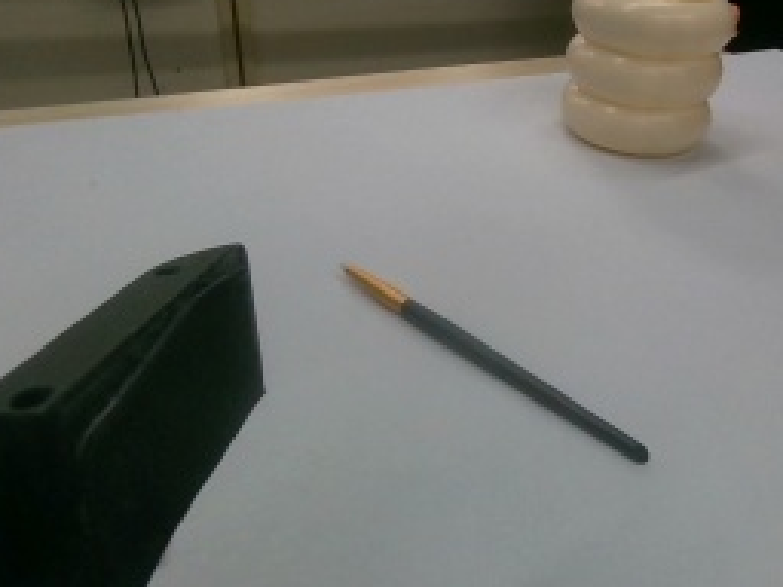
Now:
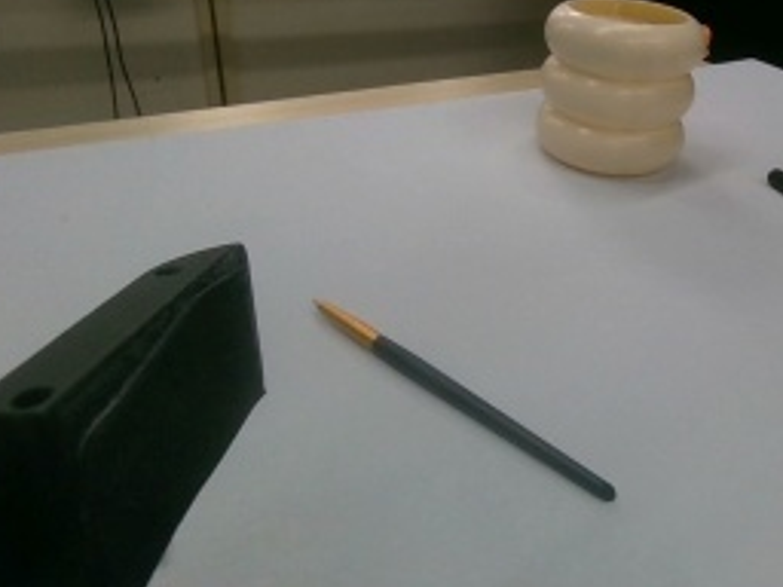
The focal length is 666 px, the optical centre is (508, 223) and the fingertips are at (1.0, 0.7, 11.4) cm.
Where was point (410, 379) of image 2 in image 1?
[439, 342]
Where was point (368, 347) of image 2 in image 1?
[396, 310]
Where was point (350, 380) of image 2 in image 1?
[376, 344]
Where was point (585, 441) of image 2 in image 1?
[616, 406]
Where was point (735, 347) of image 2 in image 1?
[765, 320]
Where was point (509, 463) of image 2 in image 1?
[540, 425]
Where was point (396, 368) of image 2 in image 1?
[424, 331]
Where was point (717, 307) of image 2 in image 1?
[746, 282]
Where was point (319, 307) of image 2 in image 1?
[346, 270]
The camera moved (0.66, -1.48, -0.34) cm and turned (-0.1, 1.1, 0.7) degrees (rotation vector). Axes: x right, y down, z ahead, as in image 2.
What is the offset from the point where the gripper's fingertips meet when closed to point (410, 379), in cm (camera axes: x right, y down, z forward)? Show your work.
Match in image 1: (439, 342)
Lens distortion: small
With the camera's turn undone = (439, 342) rotated by (0.1, -1.1, -0.7) degrees = (428, 342)
Parallax in y = 342 − 379 = -37 px
Pixels from centre = 342 − 223 = 119 px
Depth = (focal length × move down − pixels from centre × move ahead) / parallax = (666 × (-1.48) − 119 × (-0.34)) / (-37) = (-985.68 − (-40.46)) / (-37) = -945.22 / (-37) = 25.5 cm
Right of the camera = (x − centre x) × depth / focal length = (410 − 508) × 25.5 / 666 = -3.8 cm
Down from the camera = (y − centre y) × depth / focal length = (379 − 223) × 25.5 / 666 = 6.0 cm
Offset = (right, down, depth) − fingertips = (-3.8, 6.0, 25.5) − (1.0, 0.7, 11.4) = (-4.8, 5.3, 14.1) cm
Would closing now pinch that exact spot? no
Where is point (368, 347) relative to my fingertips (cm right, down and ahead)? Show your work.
Match in image 1: (396, 310)
Lens distortion: small
With the camera's turn undone = (396, 310) rotated by (0.1, -1.1, -0.7) degrees = (384, 311)
Parallax in y = 311 − 347 = -36 px
Pixels from centre = 311 − 223 = 88 px
Depth = (focal length × move down − pixels from centre × move ahead) / parallax = (666 × (-1.48) − 88 × (-0.34)) / (-36) = (-985.68 − (-29.92)) / (-36) = -955.76 / (-36) = 26.5 cm
Right of the camera = (x − centre x) × depth / focal length = (368 − 508) × 26.5 / 666 = -5.6 cm
Down from the camera = (y − centre y) × depth / focal length = (347 − 223) × 26.5 / 666 = 4.9 cm
Offset = (right, down, depth) − fingertips = (-5.6, 4.9, 26.5) − (1.0, 0.7, 11.4) = (-6.6, 4.2, 15.1) cm
Would closing now pinch that exact spot? no
